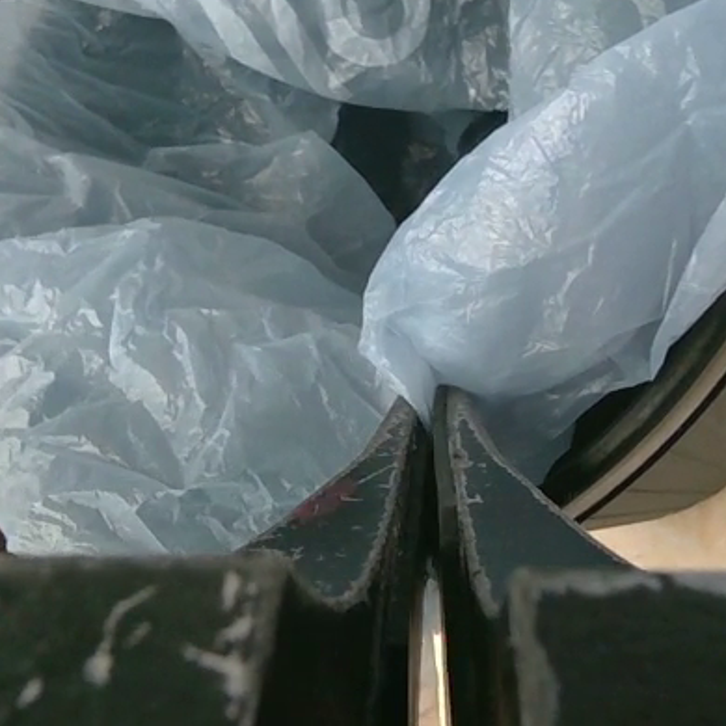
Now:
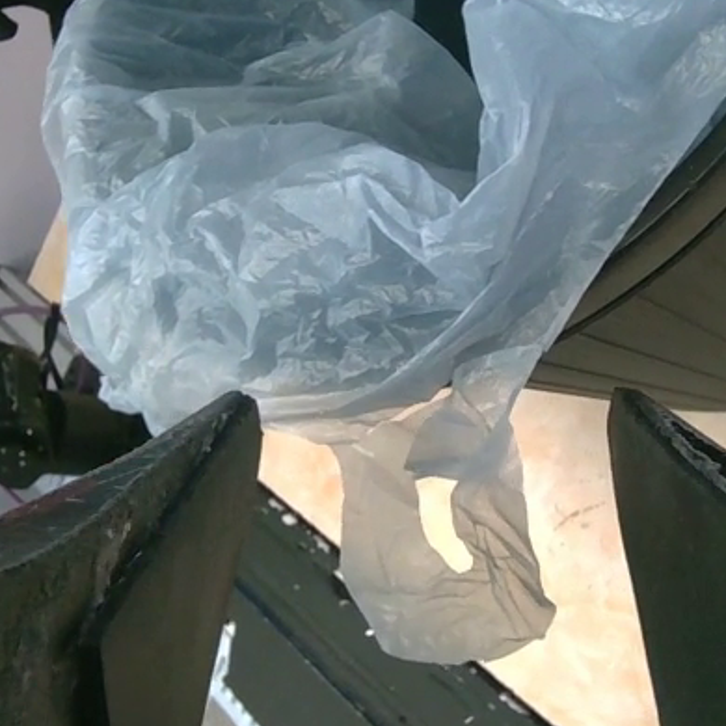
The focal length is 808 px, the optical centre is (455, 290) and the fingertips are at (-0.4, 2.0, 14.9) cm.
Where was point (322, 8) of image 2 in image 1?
[243, 107]
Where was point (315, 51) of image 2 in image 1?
[231, 154]
